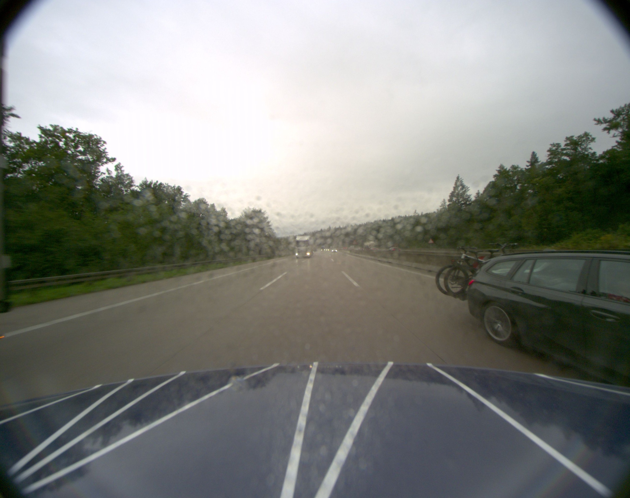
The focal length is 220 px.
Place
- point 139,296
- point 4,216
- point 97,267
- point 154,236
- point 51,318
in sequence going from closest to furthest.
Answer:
point 4,216 → point 51,318 → point 139,296 → point 97,267 → point 154,236

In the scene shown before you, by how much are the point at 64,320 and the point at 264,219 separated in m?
38.7

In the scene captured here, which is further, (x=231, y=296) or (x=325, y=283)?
(x=325, y=283)

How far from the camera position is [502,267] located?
4565mm

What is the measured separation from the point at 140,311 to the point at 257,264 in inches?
766

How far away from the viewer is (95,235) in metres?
14.2

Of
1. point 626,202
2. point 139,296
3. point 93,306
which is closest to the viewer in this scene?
point 93,306

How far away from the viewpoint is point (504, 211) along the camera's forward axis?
64.1 metres

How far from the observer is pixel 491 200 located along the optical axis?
232ft

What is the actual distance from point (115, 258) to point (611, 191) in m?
104

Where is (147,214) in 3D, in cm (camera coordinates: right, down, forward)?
(-1533, -332, 2007)

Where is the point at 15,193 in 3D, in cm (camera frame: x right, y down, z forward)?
(-336, -64, 247)

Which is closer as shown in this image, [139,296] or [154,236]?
[139,296]

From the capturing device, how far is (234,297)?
7.99 metres

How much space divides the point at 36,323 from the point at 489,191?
101 m

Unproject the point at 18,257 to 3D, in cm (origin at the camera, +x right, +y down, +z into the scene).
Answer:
(-334, 7, 248)

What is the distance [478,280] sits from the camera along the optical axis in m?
4.62

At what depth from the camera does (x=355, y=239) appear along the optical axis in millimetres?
55924

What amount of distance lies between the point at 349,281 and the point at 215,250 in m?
23.7

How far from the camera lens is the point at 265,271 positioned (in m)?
17.1

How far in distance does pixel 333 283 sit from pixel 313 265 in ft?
37.6

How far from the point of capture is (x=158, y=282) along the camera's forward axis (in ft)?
40.6

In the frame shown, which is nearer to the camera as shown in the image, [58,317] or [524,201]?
[58,317]
